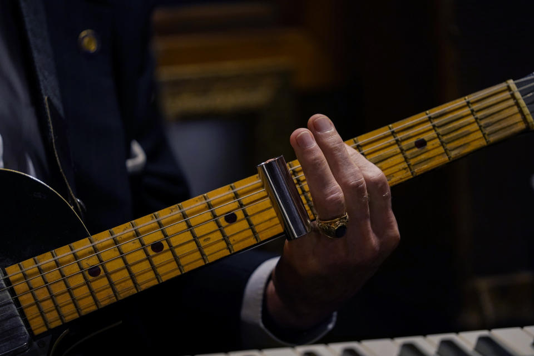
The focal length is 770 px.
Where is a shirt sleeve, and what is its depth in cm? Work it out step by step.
Pixel: (255, 315)
Edge pixels: (245, 289), (301, 344)
Size in the image = √((301 − 245)² + (344 − 289)²) = 78 px
Real size ≈ 7.2 cm
Distance from the camera = focal length × real size ÷ size in the image = 770 × 7.2 ÷ 78 = 71.1 cm
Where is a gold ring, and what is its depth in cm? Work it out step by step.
Pixel: (334, 226)
Edge pixels: (319, 228), (346, 225)
Size in the image = √((346 − 319)² + (228 − 225)²) = 27 px
Real size ≈ 2.0 cm
Distance from the camera = focal length × real size ÷ size in the image = 770 × 2.0 ÷ 27 = 57.0 cm
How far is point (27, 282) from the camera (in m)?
0.568
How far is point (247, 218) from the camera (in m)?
0.576
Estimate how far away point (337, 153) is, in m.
0.565
